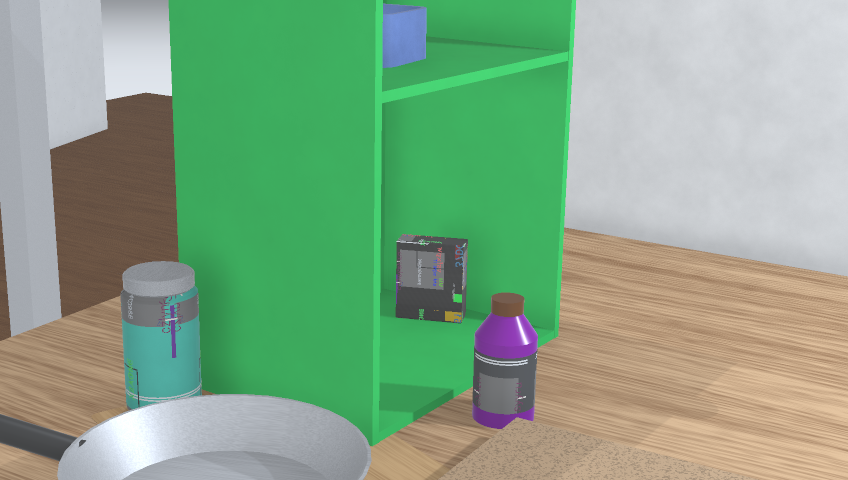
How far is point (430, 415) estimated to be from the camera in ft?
3.761

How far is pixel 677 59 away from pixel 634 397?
595mm

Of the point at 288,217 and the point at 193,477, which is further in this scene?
the point at 288,217

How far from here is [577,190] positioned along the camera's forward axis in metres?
1.745

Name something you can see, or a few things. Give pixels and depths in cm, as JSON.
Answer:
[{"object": "bottle", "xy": [504, 364], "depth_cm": 110.3}]

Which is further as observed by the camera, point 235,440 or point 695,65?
point 695,65

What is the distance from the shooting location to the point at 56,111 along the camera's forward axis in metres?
5.656

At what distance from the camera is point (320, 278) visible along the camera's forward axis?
1.071 m

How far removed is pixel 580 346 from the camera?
1.322 m

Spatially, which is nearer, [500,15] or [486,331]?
[486,331]

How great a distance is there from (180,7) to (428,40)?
0.312 meters

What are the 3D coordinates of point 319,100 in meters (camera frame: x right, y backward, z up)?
(-0.087, -1.027, 0.116)

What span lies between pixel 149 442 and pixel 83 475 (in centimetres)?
8.2

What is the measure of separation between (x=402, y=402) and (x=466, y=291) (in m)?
0.271

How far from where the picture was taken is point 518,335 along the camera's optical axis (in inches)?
43.40

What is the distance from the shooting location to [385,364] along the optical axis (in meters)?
1.237

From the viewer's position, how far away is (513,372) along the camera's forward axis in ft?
3.626

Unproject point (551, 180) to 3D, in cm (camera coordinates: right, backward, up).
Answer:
(13.4, -129.8, 6.3)
